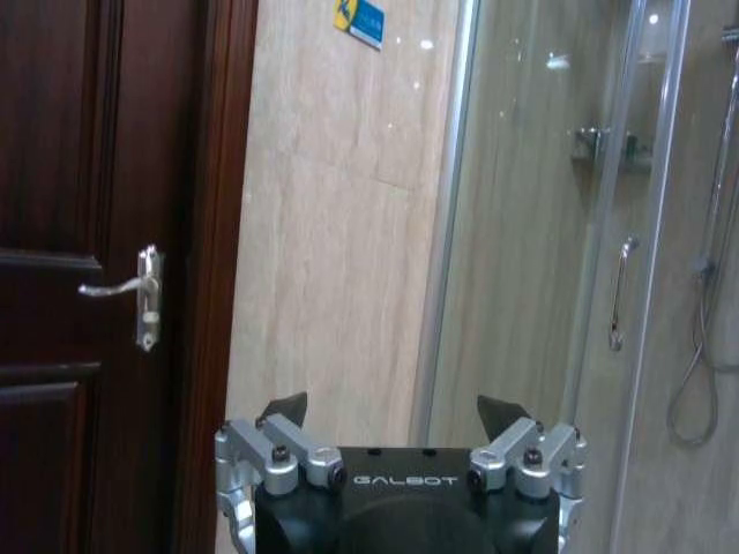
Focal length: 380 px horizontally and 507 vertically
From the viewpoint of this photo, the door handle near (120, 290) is 65.9 centimetres away.
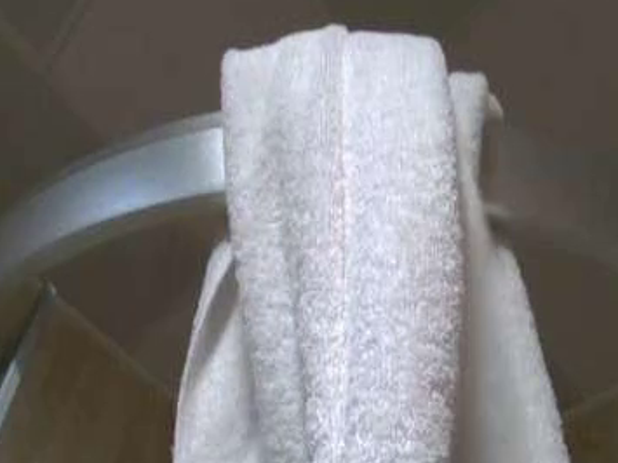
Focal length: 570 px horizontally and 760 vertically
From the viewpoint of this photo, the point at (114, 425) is 96.1 centimetres away.
